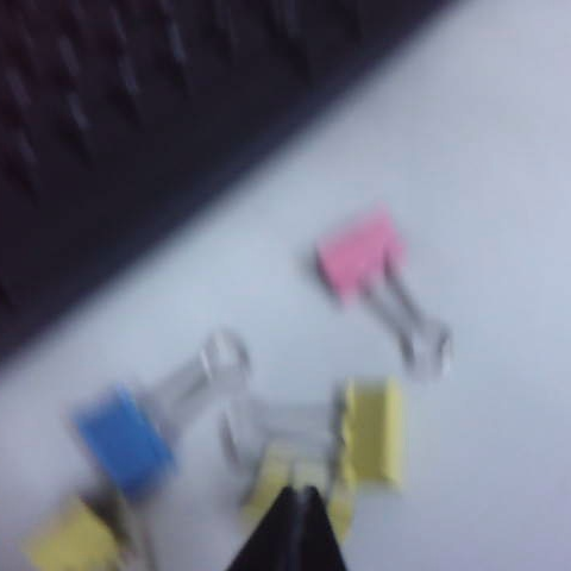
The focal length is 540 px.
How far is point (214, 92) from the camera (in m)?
0.174
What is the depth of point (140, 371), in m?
0.162
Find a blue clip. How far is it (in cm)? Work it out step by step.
Location: (123, 437)
Opposite edges: (99, 404), (153, 485)
Apparent size = √((153 - 99)² + (485 - 404)²) = 97 px
Real size ≈ 2.7 cm
Depth = focal length × real size / apparent size = 540 × 2.7 / 97 = 15.0 cm
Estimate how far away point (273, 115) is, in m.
0.176
